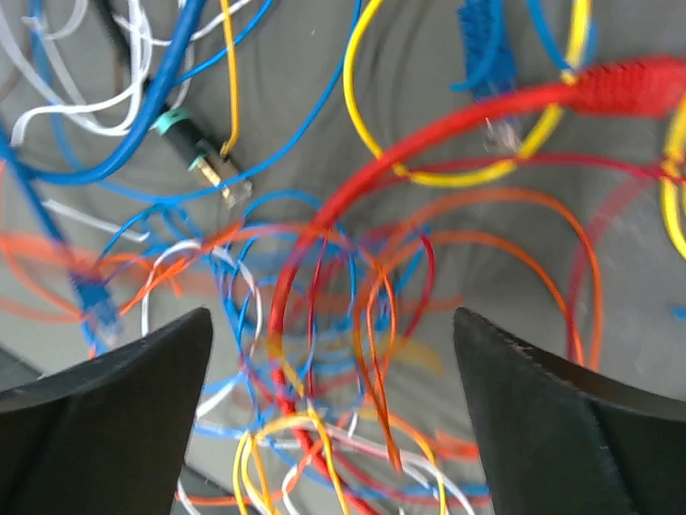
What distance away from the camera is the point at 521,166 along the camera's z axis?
0.133 metres

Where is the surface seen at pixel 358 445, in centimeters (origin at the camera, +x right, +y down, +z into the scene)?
(0.7, 8.3, 18.9)

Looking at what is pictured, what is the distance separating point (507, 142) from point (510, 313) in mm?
59

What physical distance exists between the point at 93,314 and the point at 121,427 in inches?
5.27

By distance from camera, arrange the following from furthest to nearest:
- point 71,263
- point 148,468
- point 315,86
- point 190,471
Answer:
1. point 190,471
2. point 71,263
3. point 315,86
4. point 148,468

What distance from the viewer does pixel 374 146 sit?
141mm

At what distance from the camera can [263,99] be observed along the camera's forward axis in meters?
0.157

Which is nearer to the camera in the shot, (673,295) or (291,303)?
(673,295)

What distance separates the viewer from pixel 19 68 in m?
0.197

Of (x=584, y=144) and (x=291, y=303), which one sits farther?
(x=291, y=303)

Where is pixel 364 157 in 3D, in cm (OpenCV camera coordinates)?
(0.8, -3.7, 15.0)

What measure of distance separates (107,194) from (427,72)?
15.7cm

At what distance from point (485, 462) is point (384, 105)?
0.380 feet

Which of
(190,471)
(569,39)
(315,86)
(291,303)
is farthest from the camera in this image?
(190,471)

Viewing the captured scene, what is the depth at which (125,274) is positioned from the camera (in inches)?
8.33

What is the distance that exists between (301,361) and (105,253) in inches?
4.61

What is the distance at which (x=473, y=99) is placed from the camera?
5.20 inches

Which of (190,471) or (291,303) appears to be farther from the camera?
(190,471)

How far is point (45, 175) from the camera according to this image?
7.56 inches

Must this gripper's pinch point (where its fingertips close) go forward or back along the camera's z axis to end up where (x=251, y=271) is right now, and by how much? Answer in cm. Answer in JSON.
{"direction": "forward", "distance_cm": 3.1}

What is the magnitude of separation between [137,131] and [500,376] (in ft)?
0.505

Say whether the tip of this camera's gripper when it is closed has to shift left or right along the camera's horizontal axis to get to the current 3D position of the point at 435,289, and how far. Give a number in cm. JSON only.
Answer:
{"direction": "right", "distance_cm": 3.8}

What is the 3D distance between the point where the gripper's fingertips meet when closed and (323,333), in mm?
29

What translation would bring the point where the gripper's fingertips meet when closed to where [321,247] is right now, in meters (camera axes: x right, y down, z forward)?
(-0.005, -0.025, 0.012)

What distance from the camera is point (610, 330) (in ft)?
0.456

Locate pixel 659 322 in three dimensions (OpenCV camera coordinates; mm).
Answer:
(102, 20, 133)

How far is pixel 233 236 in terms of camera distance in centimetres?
17.9
